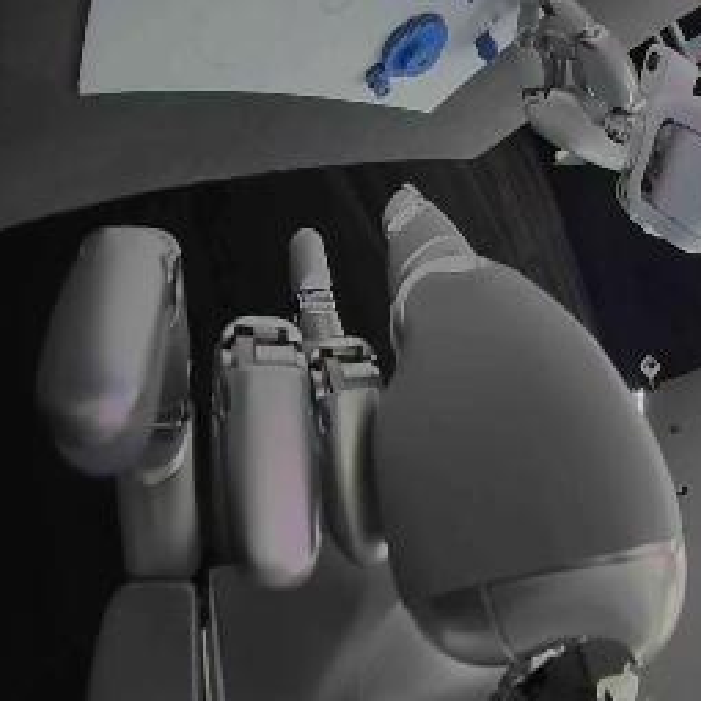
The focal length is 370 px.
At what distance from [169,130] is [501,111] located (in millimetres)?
550

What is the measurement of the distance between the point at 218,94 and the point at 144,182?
9.9 centimetres

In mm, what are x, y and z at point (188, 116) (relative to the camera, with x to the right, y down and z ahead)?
(-125, -135, 239)

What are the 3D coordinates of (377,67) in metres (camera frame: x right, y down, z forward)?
(0.020, -0.194, 0.278)

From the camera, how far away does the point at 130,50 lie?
0.510 ft

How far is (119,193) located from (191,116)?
0.292ft

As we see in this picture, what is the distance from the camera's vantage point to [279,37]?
0.20 m

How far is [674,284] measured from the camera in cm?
199.6

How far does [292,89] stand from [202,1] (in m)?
0.12

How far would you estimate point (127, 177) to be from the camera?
0.26 metres

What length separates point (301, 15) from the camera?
0.19 m

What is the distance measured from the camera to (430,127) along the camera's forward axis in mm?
489

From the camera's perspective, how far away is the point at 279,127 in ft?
1.04

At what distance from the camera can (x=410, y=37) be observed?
0.24 metres

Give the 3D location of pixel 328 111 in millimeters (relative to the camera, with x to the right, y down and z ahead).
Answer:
(-25, -187, 332)

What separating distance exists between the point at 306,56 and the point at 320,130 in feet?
0.41

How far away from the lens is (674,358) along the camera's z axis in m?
2.14

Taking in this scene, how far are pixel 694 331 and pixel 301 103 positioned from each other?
303.6 cm
